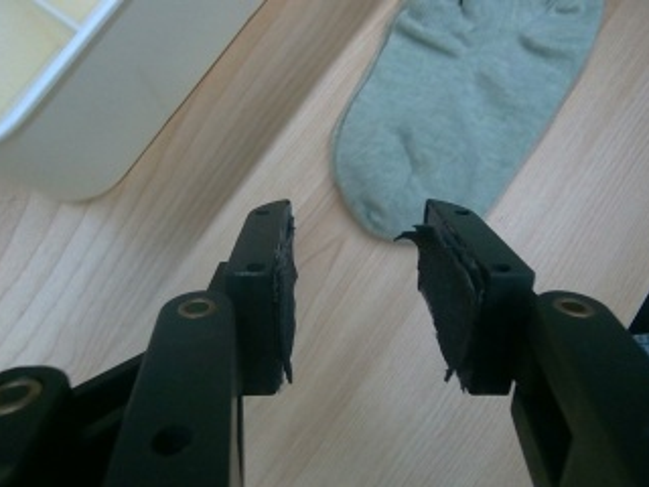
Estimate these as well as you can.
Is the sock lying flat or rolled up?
The sock is lying flat.
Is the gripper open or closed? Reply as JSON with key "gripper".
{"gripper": "open"}
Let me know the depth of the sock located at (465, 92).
Around 19.6 cm
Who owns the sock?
Can't tell from the photo.
